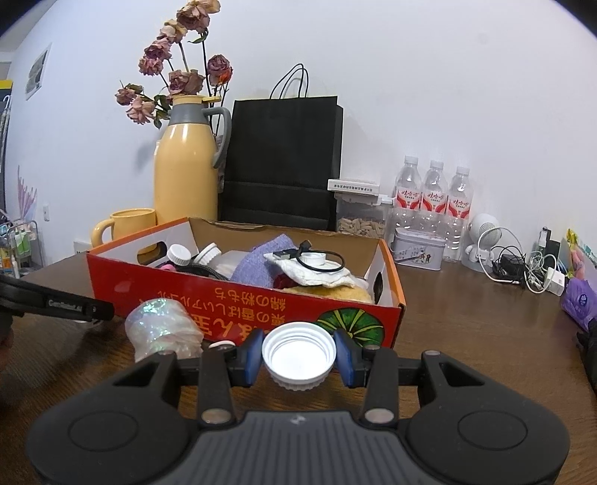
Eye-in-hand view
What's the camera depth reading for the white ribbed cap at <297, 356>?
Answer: 12.6 centimeters
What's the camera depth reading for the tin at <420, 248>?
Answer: 51.1 centimeters
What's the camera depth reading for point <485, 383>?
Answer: 6.4 centimeters
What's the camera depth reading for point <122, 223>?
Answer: 43.2 centimeters
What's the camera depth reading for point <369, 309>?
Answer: 19.4 centimeters
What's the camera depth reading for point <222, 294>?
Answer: 21.6 centimeters
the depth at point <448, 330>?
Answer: 29.7 centimeters
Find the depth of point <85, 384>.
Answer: 16.2 centimeters
